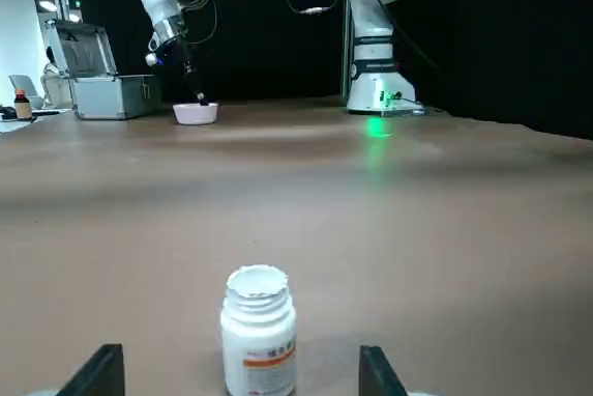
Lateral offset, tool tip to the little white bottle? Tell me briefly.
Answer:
Best guess: 0.6 cm right.
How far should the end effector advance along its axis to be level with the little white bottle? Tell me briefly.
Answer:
The little white bottle is 0.9 cm ahead.
